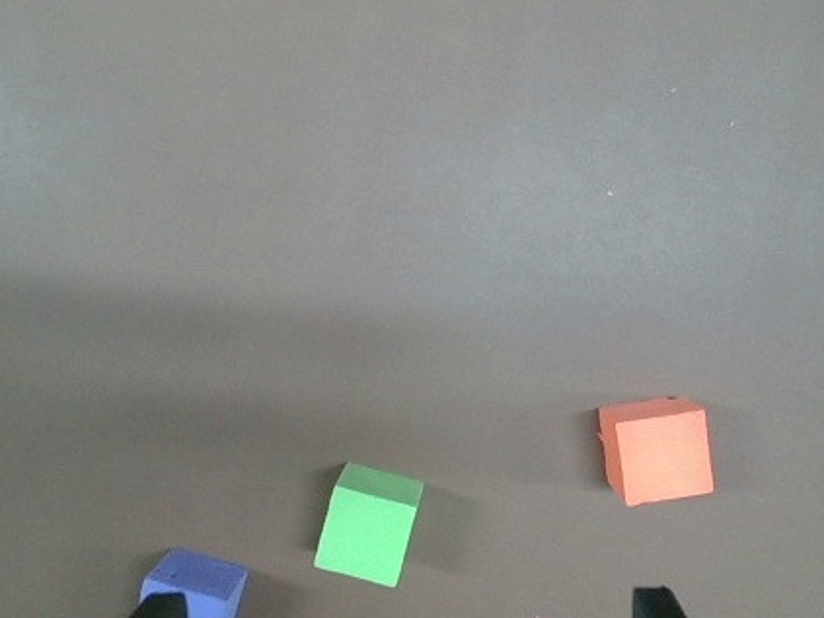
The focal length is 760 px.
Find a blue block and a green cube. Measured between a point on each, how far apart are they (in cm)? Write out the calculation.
Blue block: pixel (213, 583), depth ≈ 53.6 cm
Green cube: pixel (373, 505), depth ≈ 51.2 cm
Gap across the image ≈ 13.3 cm
Depth gap = 53.6 − 51.2 = 2.4 cm
Total distance = √(gap across the image² + depth gap²) = √(13.3² + 2.4²) = 13.5 cm
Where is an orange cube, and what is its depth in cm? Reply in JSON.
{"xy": [655, 439], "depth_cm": 50.7}
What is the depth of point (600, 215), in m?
0.55
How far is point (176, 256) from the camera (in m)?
0.55
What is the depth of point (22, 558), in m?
0.57
